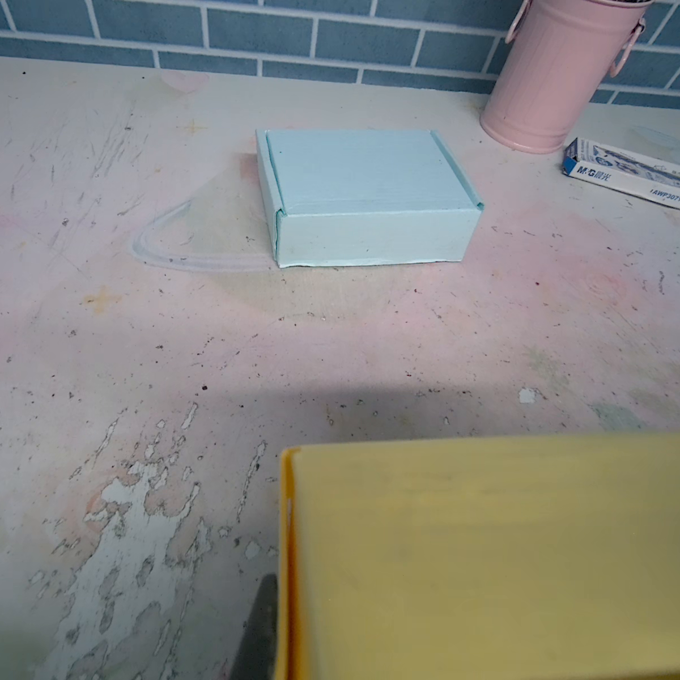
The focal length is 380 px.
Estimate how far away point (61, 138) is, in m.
0.356
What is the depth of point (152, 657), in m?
0.164
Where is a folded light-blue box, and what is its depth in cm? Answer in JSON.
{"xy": [369, 196], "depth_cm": 27.5}
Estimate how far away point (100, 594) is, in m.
0.174
